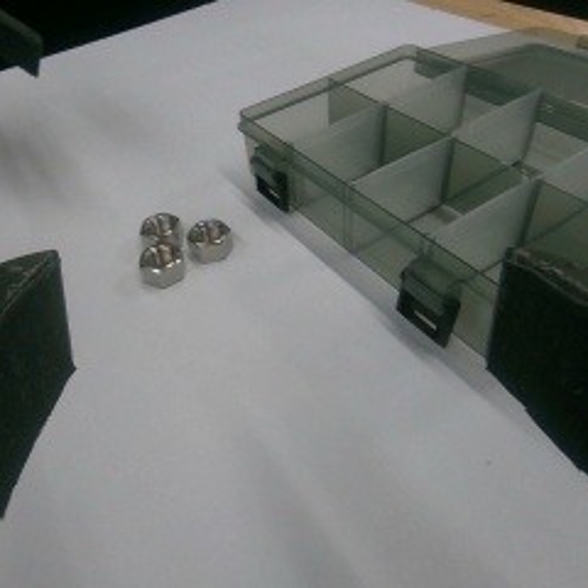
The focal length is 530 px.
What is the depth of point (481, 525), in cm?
16.6
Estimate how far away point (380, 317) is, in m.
0.233
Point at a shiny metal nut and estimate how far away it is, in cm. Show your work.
Location: (209, 233)
Edge pixels: (189, 240), (231, 240)
Size in the image = 231 − 189 = 42 px
True size ≈ 2.3 cm
Depth = focal length × true size ÷ size in the image = 530 × 2.3 ÷ 42 = 29.0 cm
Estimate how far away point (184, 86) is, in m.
0.441
